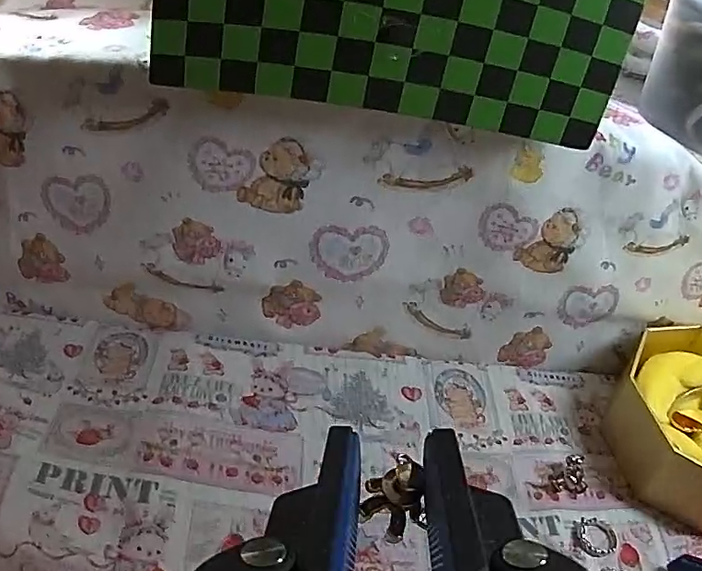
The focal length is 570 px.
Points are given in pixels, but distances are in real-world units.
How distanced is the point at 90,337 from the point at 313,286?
119 mm

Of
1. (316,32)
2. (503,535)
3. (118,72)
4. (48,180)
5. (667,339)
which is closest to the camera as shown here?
(503,535)

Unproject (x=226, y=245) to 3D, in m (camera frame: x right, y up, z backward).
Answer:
(-0.057, 0.018, -0.255)

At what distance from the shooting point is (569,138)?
0.670 ft

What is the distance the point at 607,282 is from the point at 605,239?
0.027 metres

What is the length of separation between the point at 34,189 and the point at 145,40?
3.33 inches

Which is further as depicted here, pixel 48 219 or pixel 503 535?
pixel 48 219

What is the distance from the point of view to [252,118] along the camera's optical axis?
218mm

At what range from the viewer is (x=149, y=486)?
0.681 feet

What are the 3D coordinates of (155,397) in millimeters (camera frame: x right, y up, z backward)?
(-90, -51, -245)

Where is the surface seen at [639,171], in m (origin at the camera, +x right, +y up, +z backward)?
(0.133, 0.054, -0.234)

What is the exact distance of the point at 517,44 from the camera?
7.09 inches

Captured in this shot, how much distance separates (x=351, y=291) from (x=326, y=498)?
189 millimetres

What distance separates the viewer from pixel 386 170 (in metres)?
0.236

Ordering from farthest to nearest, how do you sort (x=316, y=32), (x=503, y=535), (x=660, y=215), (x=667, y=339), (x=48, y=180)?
1. (x=667, y=339)
2. (x=660, y=215)
3. (x=48, y=180)
4. (x=316, y=32)
5. (x=503, y=535)

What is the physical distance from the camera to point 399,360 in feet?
0.967

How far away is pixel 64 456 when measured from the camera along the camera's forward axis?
20.9 centimetres

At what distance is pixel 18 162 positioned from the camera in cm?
22.3

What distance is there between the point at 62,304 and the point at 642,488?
1.021 feet

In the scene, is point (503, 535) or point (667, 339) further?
point (667, 339)

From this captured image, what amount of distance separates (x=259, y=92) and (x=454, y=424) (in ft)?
0.580

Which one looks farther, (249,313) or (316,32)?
(249,313)

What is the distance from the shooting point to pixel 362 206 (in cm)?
24.7
